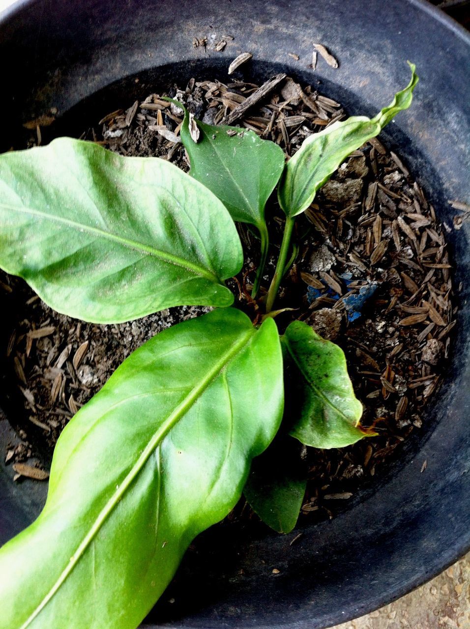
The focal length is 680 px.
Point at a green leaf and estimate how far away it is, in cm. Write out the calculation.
Position in the image: (333, 152)
Edges: (279, 199), (417, 77)
Size in the image = sqrt((417 - 279)**2 + (199 - 77)**2) = 184 px
Real size ~ 6.3 cm
Distance from the camera = focal length * real size / size in the image = 680 * 6.3 / 184 = 23.3 cm
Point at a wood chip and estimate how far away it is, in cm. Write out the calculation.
Position in the image: (253, 99)
Edges: (223, 124), (283, 73)
Size in the image = sqrt((283 - 223)**2 + (124 - 73)**2) = 79 px
Real size ~ 3.3 cm
Distance from the camera = focal length * real size / size in the image = 680 * 3.3 / 79 = 28.4 cm
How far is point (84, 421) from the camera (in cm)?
22.1
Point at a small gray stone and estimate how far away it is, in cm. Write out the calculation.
Position in the image: (343, 191)
Edges: (321, 192), (362, 190)
Size in the image = sqrt((362 - 321)**2 + (192 - 190)**2) = 41 px
Real size ~ 1.7 cm
Distance from the camera = focal length * real size / size in the image = 680 * 1.7 / 41 = 28.2 cm
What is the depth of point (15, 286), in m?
0.293
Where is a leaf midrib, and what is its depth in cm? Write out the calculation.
Position in the image: (311, 383)
Edges: (282, 338), (348, 422)
Size in the image = sqrt((348 - 282)**2 + (422 - 338)**2) = 107 px
Real size ~ 3.6 cm
Distance from the camera = focal length * real size / size in the image = 680 * 3.6 / 107 = 22.9 cm
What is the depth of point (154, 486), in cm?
21.5
